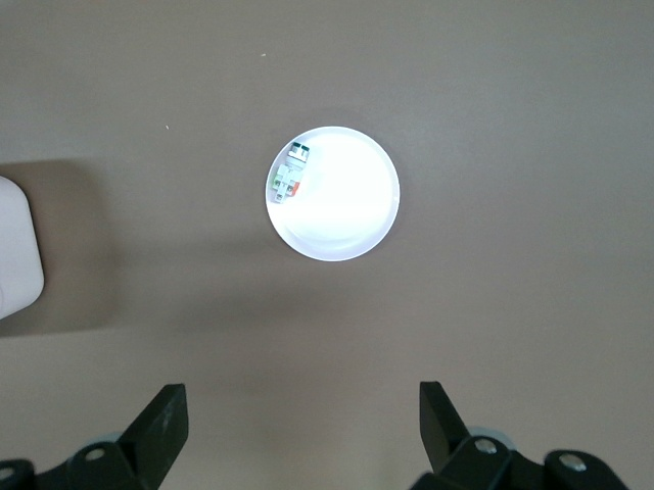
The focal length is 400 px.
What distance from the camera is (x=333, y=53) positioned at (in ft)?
1.746

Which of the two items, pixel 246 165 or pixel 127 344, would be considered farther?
pixel 127 344

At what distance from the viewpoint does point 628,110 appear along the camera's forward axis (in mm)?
531

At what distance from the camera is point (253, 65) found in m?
0.538

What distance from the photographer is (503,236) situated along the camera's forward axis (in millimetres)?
562

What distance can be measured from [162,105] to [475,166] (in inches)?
17.51

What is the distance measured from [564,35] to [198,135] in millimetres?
512

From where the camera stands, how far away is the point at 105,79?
54.6 cm

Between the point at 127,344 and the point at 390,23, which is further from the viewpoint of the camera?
the point at 127,344

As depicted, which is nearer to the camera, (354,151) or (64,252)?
(354,151)

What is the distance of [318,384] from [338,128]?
379mm

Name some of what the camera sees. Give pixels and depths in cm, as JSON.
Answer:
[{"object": "pink plate", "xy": [333, 192], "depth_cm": 56.0}]

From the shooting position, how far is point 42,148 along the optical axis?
22.19 inches

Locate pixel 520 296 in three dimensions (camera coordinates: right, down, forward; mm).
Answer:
(279, 73, 574)

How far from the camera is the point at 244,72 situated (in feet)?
1.769

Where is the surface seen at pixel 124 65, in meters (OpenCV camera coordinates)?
(-0.284, -0.251, 0.543)

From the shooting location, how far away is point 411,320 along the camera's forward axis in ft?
1.919

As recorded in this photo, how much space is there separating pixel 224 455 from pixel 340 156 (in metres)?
0.502
